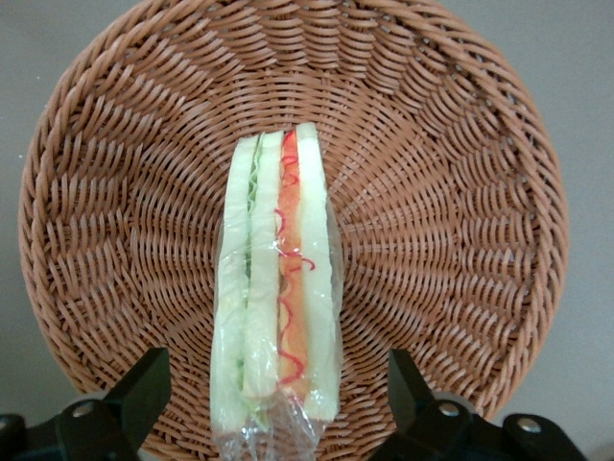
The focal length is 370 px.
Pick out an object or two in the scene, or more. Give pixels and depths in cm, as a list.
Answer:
- basket [461, 193]: 23.0 cm

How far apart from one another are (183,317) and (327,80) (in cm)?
17.9

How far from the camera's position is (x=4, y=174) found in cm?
25.0

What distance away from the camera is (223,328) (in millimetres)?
147

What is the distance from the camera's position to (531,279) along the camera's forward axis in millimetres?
196

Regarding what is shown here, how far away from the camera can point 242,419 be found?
0.132 metres

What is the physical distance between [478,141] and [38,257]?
0.249m

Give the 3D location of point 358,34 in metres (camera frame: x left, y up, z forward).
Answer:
(-0.025, 0.103, 0.189)

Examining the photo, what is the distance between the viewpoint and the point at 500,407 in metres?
0.206

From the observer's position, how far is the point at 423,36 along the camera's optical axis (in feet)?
0.582

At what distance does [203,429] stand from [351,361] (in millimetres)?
106

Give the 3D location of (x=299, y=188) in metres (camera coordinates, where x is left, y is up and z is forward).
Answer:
(0.005, 0.022, 0.178)

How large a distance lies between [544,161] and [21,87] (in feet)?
1.024

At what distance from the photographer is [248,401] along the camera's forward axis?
13.3 centimetres

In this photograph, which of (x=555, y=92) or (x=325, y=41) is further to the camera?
(x=555, y=92)

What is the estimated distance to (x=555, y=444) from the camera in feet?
0.294

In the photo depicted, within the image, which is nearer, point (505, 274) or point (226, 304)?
point (226, 304)

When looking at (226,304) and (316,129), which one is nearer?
(226,304)
